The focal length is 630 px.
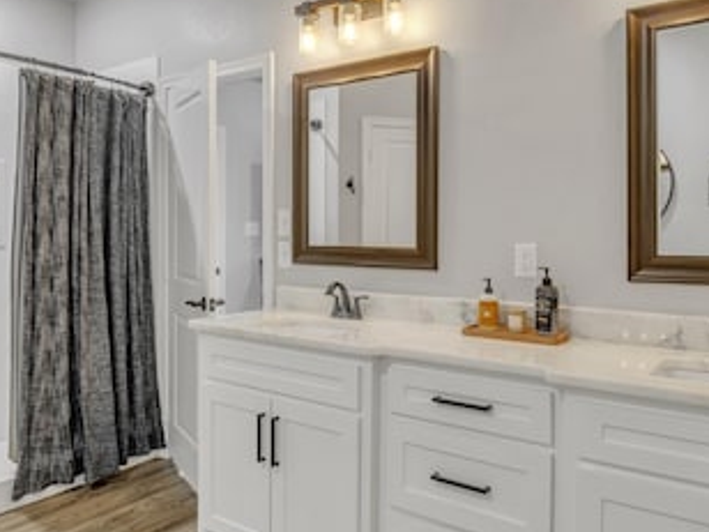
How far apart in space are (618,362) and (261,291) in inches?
75.0

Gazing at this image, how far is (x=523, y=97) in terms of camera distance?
2.26 meters

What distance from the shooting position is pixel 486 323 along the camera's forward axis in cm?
228

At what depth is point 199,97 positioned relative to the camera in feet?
9.95

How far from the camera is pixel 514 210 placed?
2.30 metres

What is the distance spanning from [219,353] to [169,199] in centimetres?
127

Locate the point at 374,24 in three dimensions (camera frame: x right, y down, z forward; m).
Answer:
(0.08, -1.02, 2.61)

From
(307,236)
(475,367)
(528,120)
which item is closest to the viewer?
(475,367)

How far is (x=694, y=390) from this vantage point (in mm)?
1499

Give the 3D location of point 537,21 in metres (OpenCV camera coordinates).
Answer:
(0.64, -0.86, 2.21)

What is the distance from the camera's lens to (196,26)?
3204 millimetres

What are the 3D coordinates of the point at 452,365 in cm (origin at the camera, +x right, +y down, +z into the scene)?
(28, 29, 190)

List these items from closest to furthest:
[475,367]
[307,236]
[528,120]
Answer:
[475,367]
[528,120]
[307,236]

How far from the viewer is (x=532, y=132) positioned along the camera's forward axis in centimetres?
225

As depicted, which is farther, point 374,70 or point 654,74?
point 374,70

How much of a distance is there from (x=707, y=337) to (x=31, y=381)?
2.80m

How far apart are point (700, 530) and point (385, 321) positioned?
1335 millimetres

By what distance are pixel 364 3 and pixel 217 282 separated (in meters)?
1.41

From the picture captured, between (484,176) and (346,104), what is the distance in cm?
72

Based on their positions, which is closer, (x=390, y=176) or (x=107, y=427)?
(x=390, y=176)

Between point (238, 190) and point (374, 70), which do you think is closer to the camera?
point (374, 70)

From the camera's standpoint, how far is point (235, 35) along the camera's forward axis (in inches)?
120

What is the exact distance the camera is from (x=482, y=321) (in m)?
2.30
